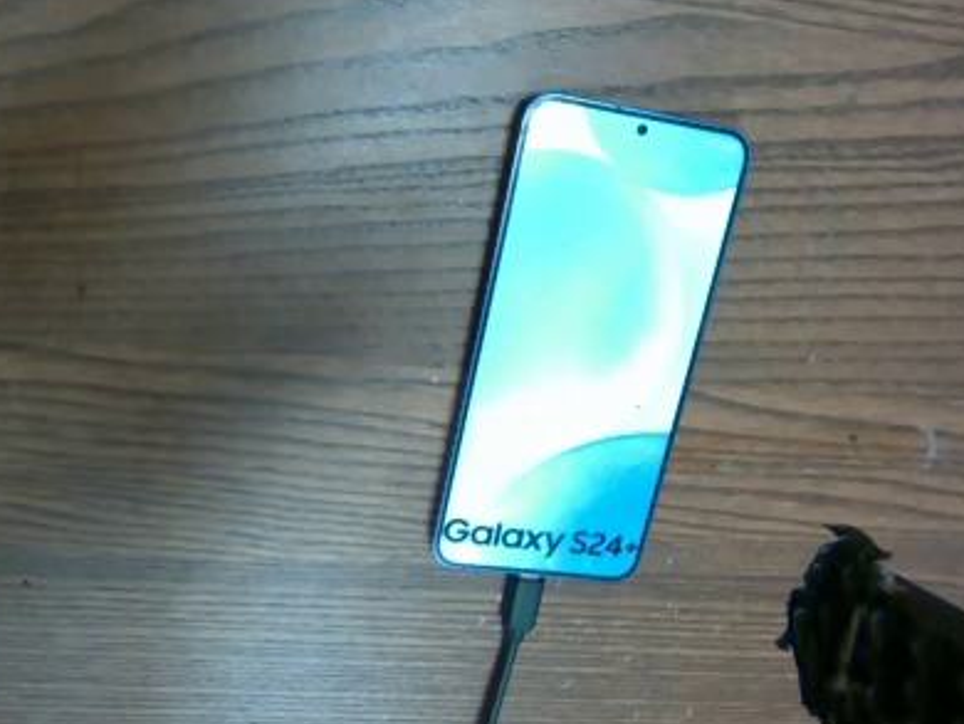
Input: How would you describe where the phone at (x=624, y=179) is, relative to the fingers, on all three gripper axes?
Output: Right: 3in, up: 0in, forward: 7in
